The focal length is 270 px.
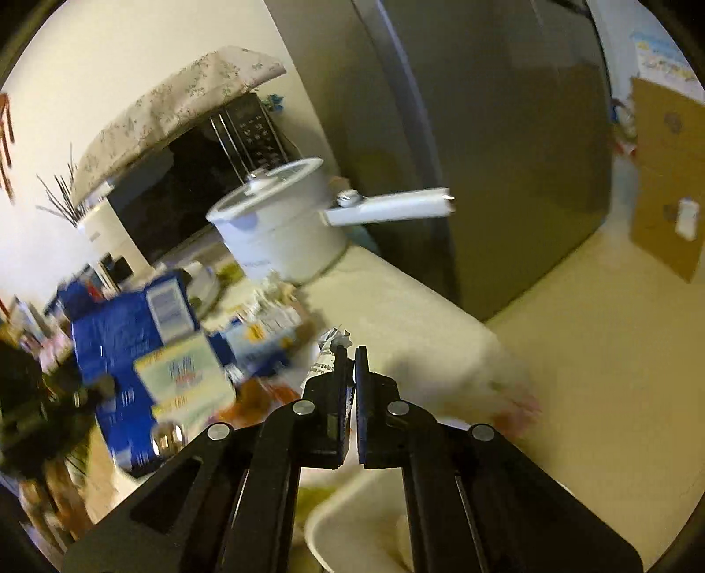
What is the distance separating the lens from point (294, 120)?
2.510 feet

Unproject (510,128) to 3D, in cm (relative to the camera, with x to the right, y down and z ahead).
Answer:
(28.3, -28.7, 36.3)

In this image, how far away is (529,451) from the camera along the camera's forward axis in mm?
368

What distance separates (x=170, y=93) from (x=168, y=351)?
581 millimetres

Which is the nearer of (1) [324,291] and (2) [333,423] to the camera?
(2) [333,423]

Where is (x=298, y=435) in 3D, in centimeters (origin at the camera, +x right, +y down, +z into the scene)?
(-1.5, 4.1, 6.7)

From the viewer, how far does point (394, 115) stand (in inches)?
15.15

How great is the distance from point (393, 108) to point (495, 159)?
195 mm

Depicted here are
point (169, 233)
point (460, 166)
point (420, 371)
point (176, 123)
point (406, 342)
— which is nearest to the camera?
point (420, 371)

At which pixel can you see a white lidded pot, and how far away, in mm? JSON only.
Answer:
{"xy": [281, 221], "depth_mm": 404}

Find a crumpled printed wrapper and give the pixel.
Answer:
(330, 352)

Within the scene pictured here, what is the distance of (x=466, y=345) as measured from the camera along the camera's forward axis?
0.903 feet

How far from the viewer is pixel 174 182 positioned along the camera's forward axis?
501mm

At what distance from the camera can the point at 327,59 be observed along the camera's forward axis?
45.6 cm

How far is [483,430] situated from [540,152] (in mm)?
593

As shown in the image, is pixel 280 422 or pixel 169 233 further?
pixel 169 233

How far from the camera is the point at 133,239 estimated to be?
51.8 cm

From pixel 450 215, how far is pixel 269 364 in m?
0.354

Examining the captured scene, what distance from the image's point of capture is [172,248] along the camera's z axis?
1.899ft
